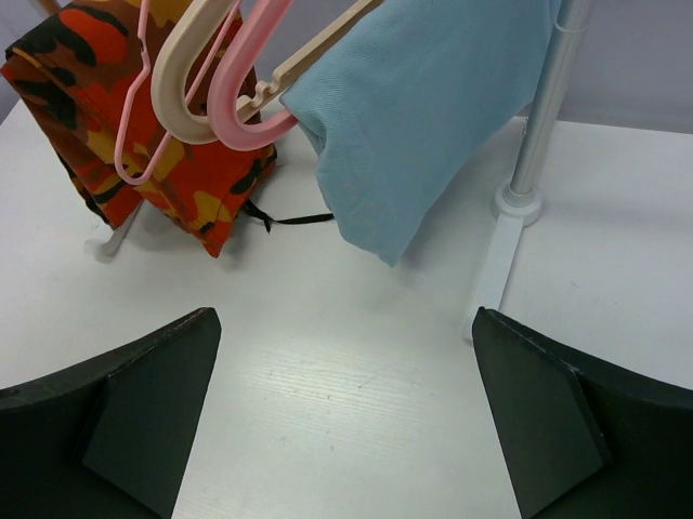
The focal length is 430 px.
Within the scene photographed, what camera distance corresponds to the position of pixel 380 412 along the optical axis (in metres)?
0.45

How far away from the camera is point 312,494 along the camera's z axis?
0.42 m

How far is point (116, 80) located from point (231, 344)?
297mm

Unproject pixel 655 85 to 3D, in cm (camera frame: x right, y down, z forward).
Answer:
(39.2, -21.6, 52.8)

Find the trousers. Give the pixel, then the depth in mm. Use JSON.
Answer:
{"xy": [162, 162], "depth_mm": 420}

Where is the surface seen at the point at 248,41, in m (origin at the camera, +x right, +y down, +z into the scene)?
(-0.048, -0.111, 0.217)

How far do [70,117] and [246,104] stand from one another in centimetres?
21.5

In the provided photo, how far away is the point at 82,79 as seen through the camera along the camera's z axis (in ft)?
1.16

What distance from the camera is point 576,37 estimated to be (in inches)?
12.11

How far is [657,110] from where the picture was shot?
55.7 cm

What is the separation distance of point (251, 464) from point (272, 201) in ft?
1.07

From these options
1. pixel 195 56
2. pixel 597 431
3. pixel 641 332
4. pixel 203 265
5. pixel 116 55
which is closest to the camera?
pixel 597 431

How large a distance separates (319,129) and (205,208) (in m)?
0.25

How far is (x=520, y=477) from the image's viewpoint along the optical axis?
0.11 m

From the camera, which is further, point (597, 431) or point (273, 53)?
point (273, 53)

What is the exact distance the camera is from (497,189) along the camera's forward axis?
51.5 cm

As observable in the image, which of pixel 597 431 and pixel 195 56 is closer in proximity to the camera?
pixel 597 431

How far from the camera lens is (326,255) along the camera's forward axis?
536 millimetres
